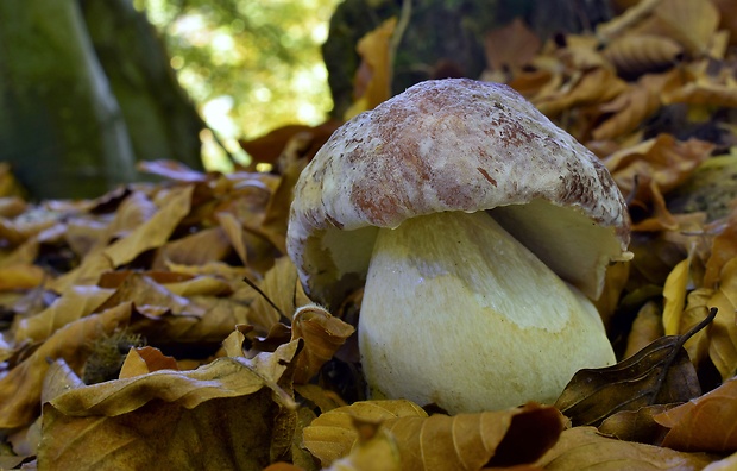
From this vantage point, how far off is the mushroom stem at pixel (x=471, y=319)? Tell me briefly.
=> Approximately 314 millimeters.
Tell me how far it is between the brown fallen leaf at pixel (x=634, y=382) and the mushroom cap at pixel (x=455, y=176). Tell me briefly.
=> Just about 96 millimeters.
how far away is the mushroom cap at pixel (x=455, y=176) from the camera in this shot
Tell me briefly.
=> 278 millimeters.
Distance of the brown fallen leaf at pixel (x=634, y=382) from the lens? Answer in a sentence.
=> It's about 310 millimeters away.
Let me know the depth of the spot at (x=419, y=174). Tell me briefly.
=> Estimated at 280 millimeters.
